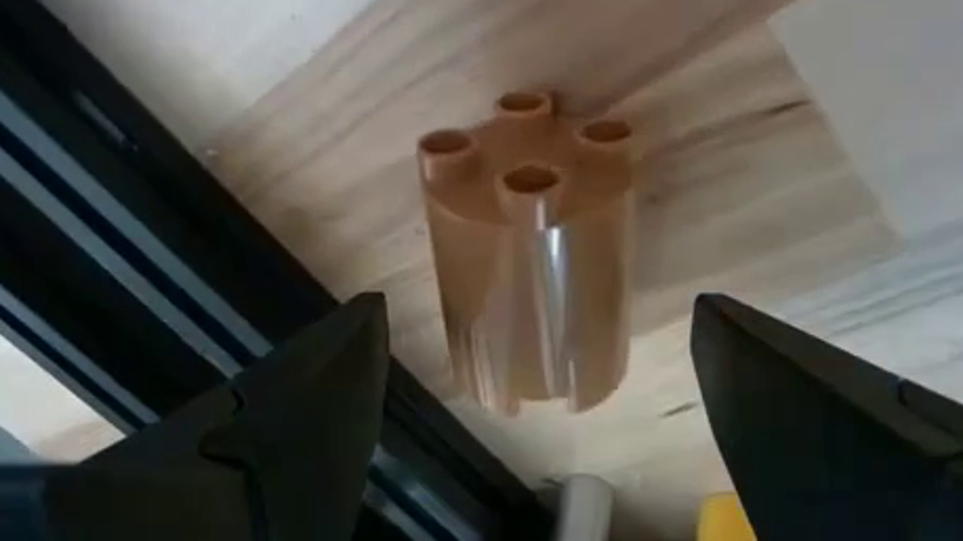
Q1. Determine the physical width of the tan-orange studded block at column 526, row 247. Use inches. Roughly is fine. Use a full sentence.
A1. Side to side, the width of the tan-orange studded block at column 526, row 247 is about 1 inch.

